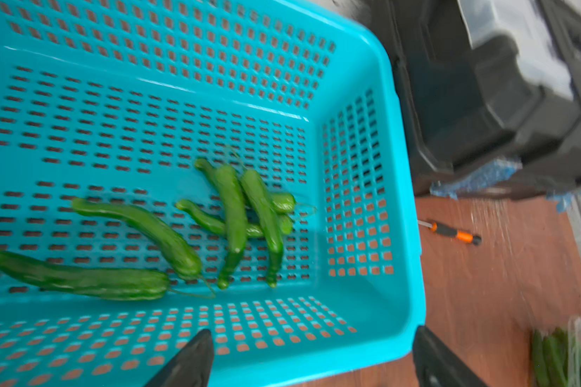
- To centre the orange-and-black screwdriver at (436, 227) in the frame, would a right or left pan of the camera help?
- right
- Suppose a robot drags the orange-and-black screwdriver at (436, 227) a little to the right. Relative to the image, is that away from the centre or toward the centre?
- away from the centre
